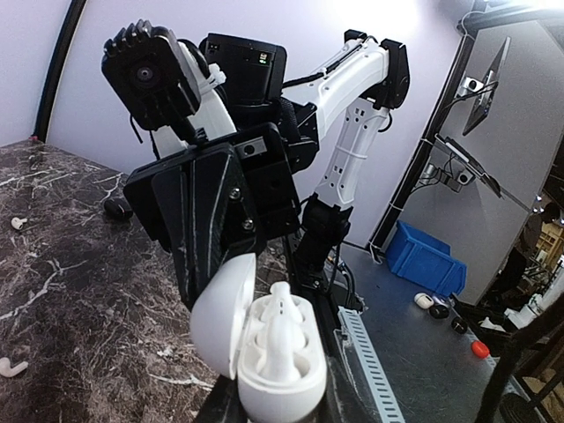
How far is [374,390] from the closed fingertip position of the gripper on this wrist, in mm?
328

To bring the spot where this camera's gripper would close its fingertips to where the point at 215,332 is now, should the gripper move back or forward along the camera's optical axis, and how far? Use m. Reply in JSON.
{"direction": "back", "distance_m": 0.020}

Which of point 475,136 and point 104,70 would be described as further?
point 475,136

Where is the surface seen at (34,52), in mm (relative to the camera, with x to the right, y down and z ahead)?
(-582, -389, 500)

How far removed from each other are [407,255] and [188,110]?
0.73m

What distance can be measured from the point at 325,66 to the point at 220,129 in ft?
0.79

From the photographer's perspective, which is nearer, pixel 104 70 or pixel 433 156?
pixel 104 70

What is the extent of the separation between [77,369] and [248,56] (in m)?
0.30

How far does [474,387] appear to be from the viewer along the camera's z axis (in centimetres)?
39.1

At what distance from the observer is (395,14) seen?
620 millimetres

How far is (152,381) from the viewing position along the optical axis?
9.50 inches

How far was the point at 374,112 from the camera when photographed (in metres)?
0.44

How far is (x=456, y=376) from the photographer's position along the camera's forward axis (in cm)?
41.0

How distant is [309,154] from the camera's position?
29.2 centimetres

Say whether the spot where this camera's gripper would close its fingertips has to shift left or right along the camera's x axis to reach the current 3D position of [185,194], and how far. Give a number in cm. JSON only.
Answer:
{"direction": "left", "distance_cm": 4.6}

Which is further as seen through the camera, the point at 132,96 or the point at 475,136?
the point at 475,136

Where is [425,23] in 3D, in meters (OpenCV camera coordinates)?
(0.401, -0.504, 0.628)

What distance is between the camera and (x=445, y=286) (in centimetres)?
73.6

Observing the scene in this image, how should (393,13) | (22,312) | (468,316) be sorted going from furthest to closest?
(468,316) → (393,13) → (22,312)

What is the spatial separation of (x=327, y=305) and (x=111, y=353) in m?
0.36

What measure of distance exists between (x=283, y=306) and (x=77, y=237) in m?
0.41

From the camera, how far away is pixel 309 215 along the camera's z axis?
55.5 centimetres

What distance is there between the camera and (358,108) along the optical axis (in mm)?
449

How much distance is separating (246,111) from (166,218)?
122mm

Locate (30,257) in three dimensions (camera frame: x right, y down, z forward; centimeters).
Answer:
(-30.8, 5.7, 29.3)

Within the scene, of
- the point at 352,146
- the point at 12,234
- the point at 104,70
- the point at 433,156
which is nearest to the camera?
the point at 104,70

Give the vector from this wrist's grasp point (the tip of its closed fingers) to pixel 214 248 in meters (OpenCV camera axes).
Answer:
(-0.028, -0.039, 0.034)
